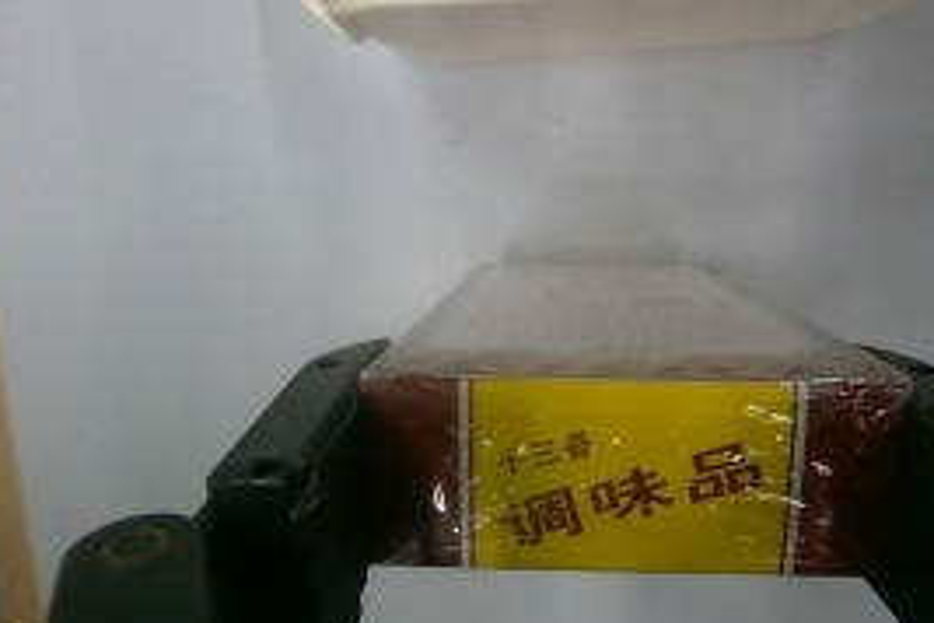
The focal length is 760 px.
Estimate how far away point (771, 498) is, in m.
0.072
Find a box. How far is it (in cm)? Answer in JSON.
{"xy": [627, 425], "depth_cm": 7.0}
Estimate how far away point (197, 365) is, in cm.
22.5
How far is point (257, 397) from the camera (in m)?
0.226
